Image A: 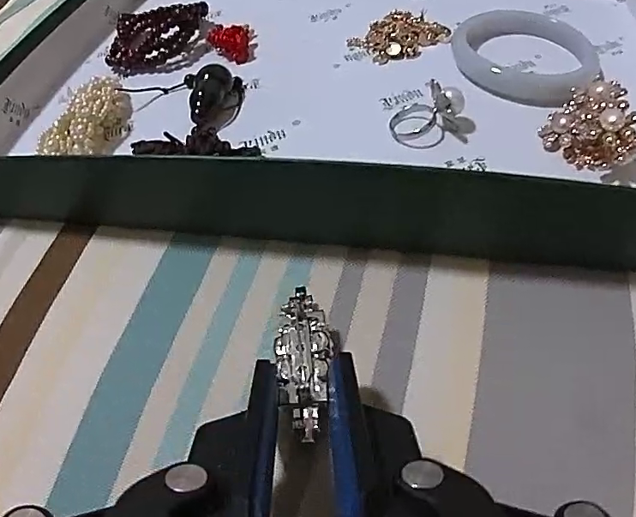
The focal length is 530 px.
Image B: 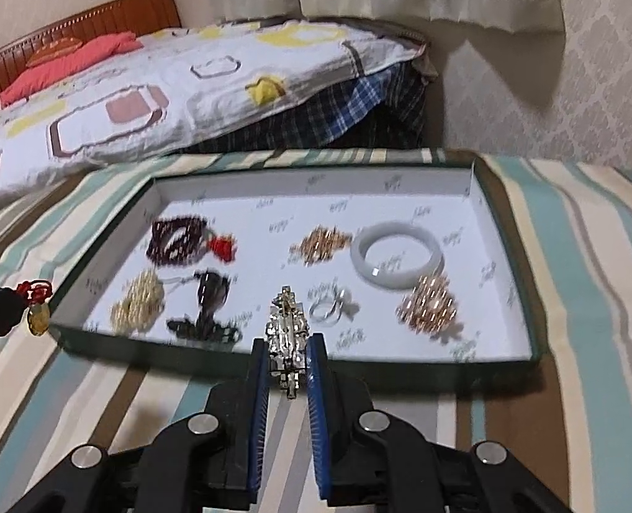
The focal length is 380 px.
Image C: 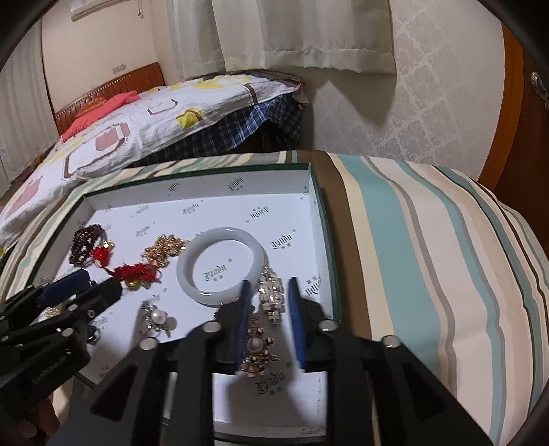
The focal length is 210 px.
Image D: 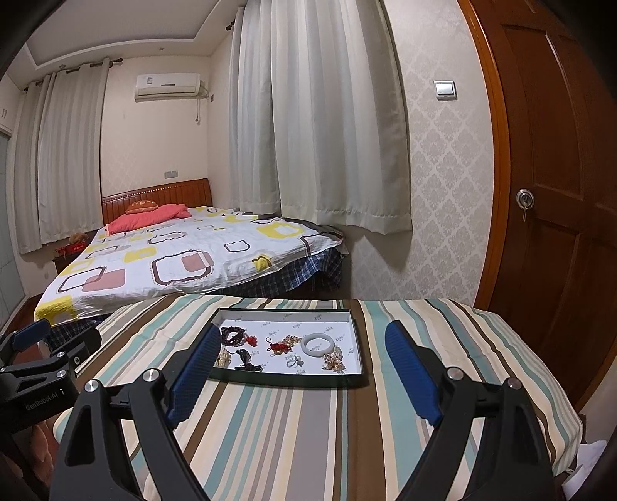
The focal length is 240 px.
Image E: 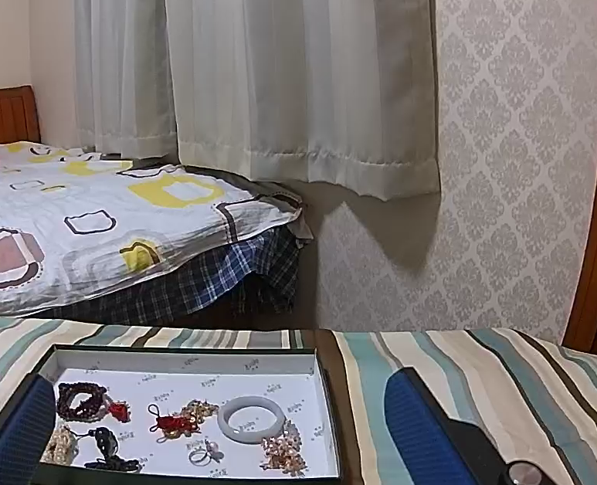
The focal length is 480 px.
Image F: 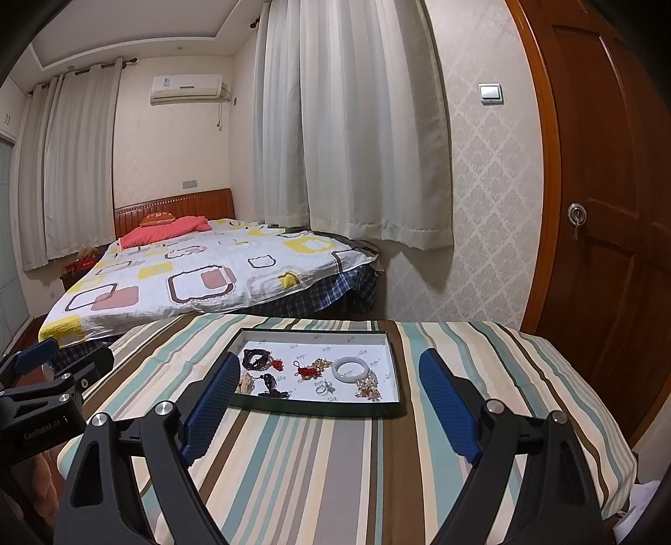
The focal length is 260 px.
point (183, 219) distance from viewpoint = 2090 millimetres
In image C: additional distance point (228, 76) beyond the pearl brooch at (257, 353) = 675 millimetres
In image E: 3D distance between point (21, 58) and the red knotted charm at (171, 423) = 2862 millimetres
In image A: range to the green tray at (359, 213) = 147 millimetres
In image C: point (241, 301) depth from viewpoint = 97 millimetres
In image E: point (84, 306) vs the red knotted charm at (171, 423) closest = The red knotted charm at (171, 423)
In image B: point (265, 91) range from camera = 724 millimetres
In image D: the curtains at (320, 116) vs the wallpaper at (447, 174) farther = The curtains
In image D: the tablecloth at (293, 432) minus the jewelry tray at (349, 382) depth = -73 millimetres
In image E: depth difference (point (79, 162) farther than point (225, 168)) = 438 millimetres
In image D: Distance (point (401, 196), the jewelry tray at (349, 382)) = 762 millimetres
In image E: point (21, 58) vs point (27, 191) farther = Point (21, 58)
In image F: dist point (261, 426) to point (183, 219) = 2312 millimetres
